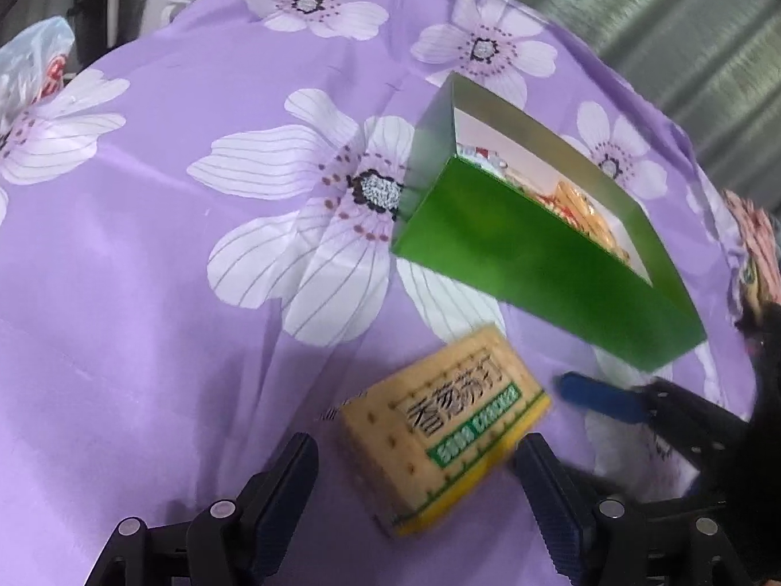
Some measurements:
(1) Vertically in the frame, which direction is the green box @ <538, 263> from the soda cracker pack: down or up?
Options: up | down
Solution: up
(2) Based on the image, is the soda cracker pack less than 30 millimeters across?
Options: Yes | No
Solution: No
